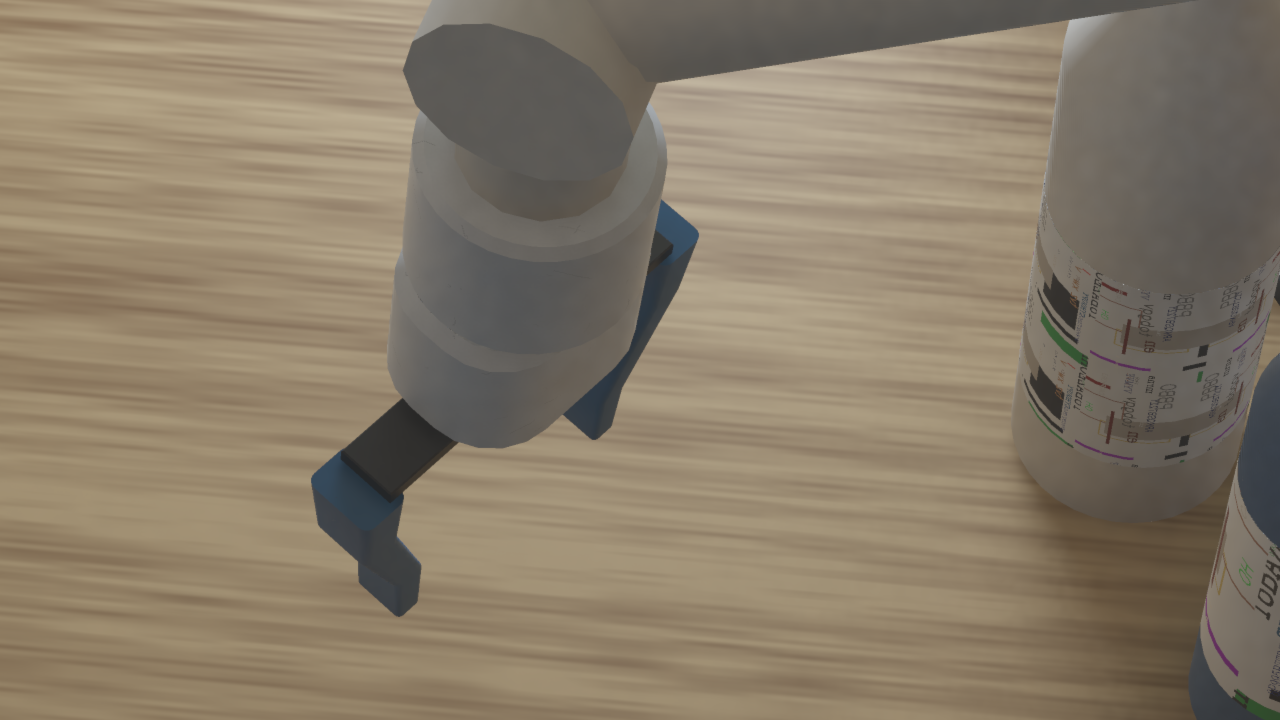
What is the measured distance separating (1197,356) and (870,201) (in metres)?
0.213

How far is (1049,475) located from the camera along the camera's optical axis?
161.0 centimetres

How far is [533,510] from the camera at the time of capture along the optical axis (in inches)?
63.57

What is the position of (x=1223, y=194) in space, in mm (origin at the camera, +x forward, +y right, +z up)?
(1434, 196, 56)

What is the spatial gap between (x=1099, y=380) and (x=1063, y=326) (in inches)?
0.99

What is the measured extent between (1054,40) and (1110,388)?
0.793 ft

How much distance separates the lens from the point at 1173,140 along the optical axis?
1415 millimetres

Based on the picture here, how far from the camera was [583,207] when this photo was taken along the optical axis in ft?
3.827

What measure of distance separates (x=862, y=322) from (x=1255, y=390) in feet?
0.877

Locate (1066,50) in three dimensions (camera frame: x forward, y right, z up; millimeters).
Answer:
(1441, 144, 104)

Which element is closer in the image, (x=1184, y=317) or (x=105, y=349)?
(x=1184, y=317)

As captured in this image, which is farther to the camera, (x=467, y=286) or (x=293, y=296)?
(x=293, y=296)

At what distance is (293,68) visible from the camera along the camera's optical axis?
1.727m

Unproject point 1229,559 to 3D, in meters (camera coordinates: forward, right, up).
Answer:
(1.475, 0.204, -0.069)

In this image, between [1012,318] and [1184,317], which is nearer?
[1184,317]

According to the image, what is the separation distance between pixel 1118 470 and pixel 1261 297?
0.104 metres

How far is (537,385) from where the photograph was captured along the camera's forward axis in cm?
122.7

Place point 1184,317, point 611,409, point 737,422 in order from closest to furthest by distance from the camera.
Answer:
point 611,409 < point 1184,317 < point 737,422

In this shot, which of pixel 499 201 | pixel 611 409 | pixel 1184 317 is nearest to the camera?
pixel 499 201

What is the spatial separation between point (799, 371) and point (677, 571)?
0.101 metres

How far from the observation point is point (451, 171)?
1172 mm

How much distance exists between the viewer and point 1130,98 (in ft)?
4.642

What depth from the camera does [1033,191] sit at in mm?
1696
